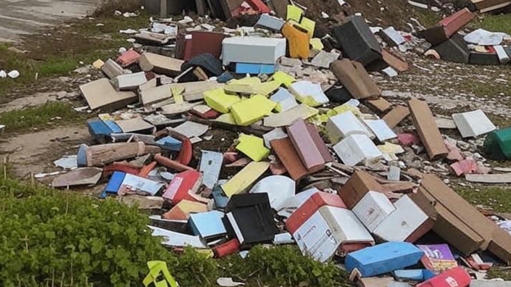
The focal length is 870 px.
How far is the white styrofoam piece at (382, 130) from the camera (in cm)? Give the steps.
Edge pixels: (369, 119), (390, 141)
Actual size: about 26.8 cm
Size in pixels = sqrt((390 - 369)^2 + (141 - 119)^2) = 30 px
Distance from the camera = focal length * actual size / size in pixels = 870 * 26.8 / 30 = 777.2 cm
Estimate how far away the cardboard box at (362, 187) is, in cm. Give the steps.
Edge pixels: (340, 198), (373, 177)
Actual size: about 26.7 cm
Size in pixels = sqrt((373 - 340)^2 + (198 - 177)^2) = 39 px
Distance from the camera = focal length * actual size / size in pixels = 870 * 26.7 / 39 = 595.6 cm
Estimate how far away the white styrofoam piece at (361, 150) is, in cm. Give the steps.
Edge pixels: (346, 136), (366, 165)
Actual size: about 28.1 cm
Size in pixels = sqrt((366 - 346)^2 + (165 - 136)^2) = 35 px
Distance from the camera = focal length * actual size / size in pixels = 870 * 28.1 / 35 = 698.5 cm
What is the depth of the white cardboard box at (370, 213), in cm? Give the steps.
Edge pixels: (387, 196), (361, 223)
Actual size: about 24.3 cm
Size in pixels = sqrt((387 - 361)^2 + (223 - 196)^2) = 37 px
Distance from the camera = focal length * actual size / size in pixels = 870 * 24.3 / 37 = 571.4 cm
